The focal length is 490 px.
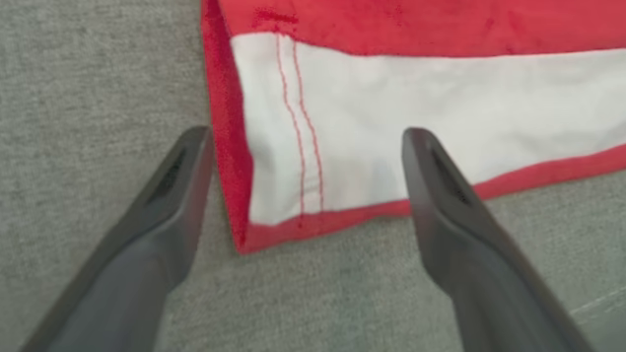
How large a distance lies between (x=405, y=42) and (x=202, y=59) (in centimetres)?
5.4

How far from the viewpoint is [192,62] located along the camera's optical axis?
0.365ft

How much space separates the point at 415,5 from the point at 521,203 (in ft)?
0.227

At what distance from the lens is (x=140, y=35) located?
10.7 centimetres

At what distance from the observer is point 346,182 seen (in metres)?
0.112

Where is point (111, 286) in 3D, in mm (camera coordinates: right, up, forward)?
(-28, -15, 69)

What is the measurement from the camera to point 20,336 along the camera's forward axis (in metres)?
0.097

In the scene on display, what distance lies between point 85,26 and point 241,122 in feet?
0.138

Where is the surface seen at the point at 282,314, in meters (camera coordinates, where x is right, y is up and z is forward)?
(-0.007, -0.033, 0.120)

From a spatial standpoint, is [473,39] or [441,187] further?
[473,39]

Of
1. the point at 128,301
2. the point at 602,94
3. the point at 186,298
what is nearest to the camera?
the point at 128,301

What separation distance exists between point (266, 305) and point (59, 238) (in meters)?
0.049

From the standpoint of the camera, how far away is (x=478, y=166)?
0.136 metres

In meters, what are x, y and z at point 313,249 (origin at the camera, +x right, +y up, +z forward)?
(0.000, -0.018, 0.122)

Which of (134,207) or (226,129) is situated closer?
(134,207)

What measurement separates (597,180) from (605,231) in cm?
1.7

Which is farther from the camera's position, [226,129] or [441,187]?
[226,129]

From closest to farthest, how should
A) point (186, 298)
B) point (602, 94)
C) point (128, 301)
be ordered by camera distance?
point (128, 301) < point (186, 298) < point (602, 94)

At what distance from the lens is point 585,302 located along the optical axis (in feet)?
0.536

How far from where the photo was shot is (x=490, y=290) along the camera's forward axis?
0.236ft

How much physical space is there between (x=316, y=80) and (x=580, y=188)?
101 mm

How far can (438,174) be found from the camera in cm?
9.0

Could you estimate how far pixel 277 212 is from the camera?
4.02 inches
